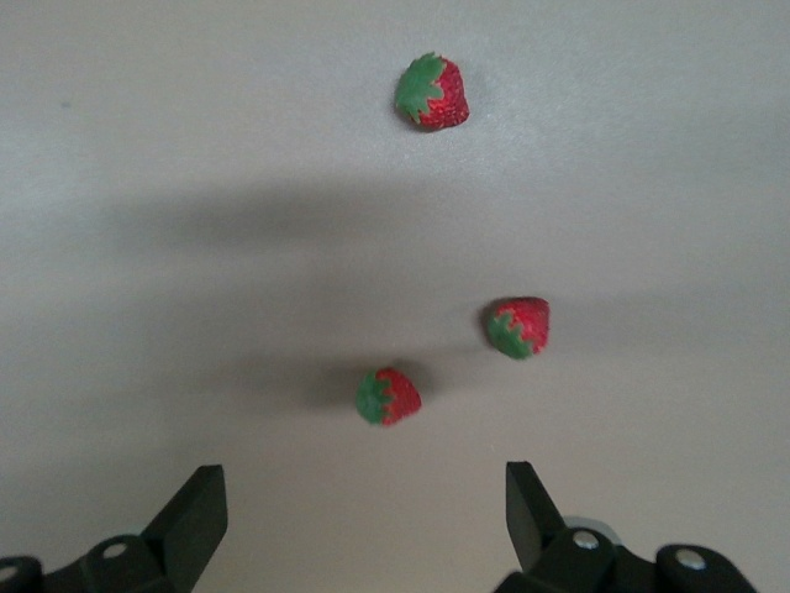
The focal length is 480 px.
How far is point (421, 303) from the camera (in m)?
0.265
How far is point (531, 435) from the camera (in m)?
0.288
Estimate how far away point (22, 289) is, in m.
0.259
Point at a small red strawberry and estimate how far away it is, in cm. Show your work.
Position in the image: (520, 320)
Endpoints: (488, 328), (548, 328)
Span in pixels = 548 - 488 = 60 px
True span: about 3.1 cm
Depth = focal length * true span / span in pixels = 480 * 3.1 / 60 = 24.8 cm
